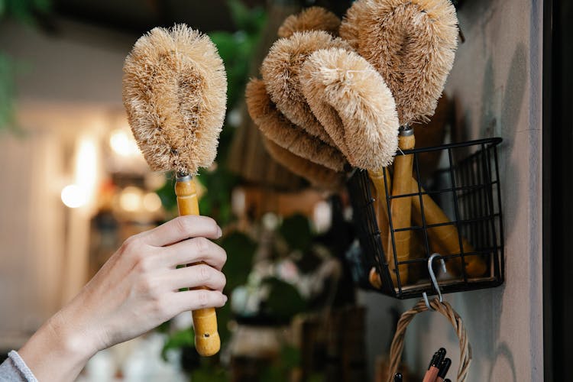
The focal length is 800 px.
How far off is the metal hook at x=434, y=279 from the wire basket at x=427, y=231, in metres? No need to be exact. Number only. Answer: 0.06
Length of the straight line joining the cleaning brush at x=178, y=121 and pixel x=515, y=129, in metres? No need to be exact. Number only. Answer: 0.26
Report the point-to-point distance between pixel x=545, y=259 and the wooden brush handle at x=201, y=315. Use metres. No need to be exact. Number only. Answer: 0.26
